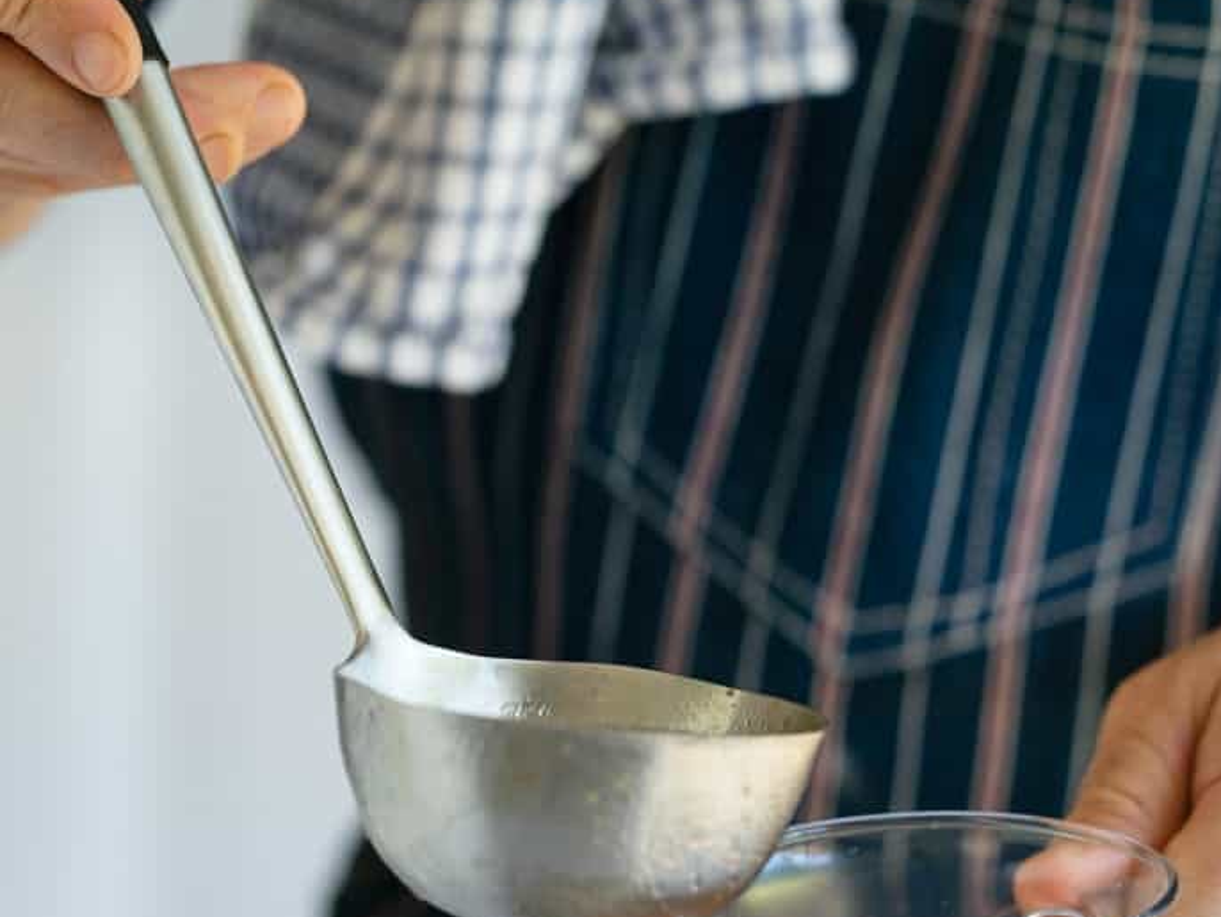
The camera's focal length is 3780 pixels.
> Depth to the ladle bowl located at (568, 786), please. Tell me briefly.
Its depth is about 70.4 centimeters.
